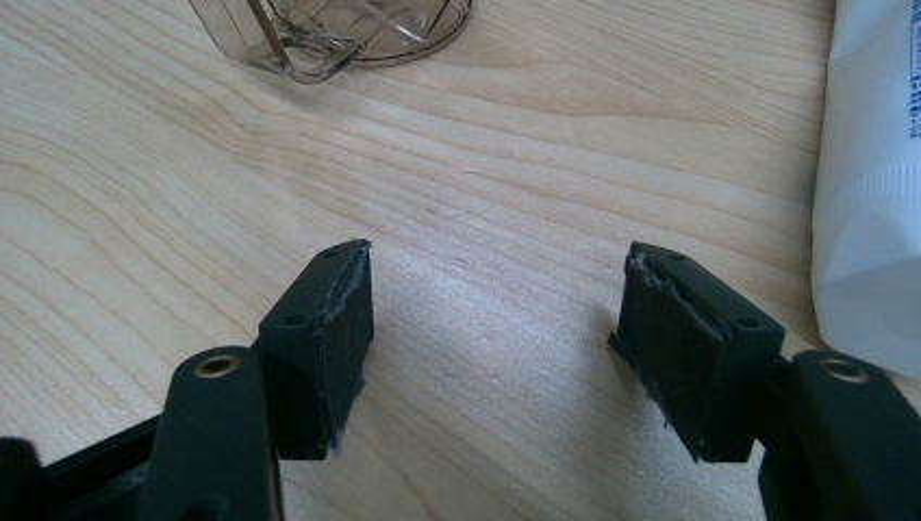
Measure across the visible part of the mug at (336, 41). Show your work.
Real size ≈ 7.1 cm
Edge pixels: (213, 41), (450, 41)
Size in the image = 450 - 213 = 237 px
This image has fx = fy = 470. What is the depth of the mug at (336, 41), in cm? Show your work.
Depth = focal length * real size / size in the image = 470 * 7.1 / 237 = 14.1 cm
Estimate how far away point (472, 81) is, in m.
0.148
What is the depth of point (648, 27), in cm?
16.3
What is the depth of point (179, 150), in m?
0.134
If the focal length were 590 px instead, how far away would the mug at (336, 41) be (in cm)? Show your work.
Depth = focal length * real size / size in the image = 590 * 7.1 / 237 = 17.7 cm
